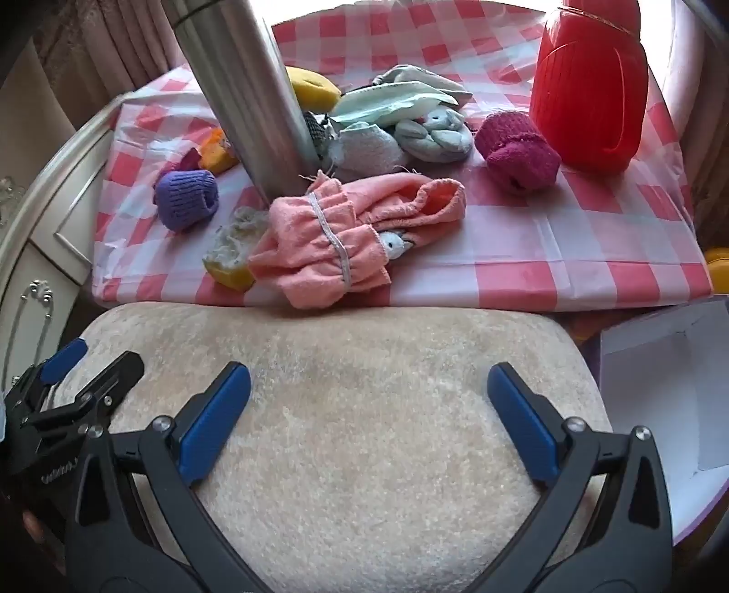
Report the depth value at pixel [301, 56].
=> 0.459 metres
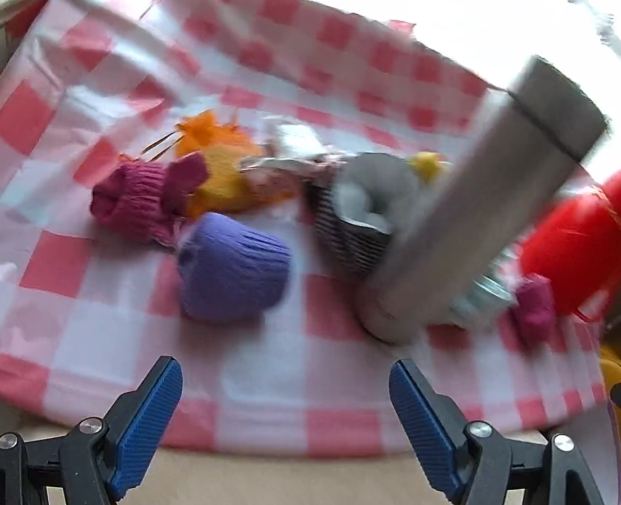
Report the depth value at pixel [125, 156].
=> 0.281 metres
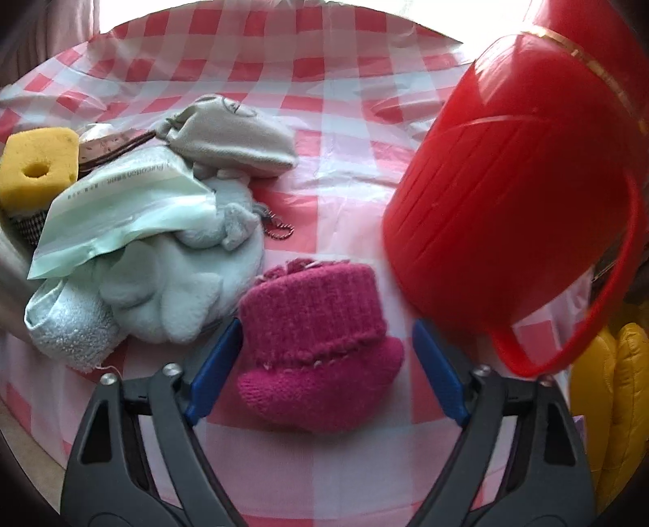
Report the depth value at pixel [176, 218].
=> 0.092 metres
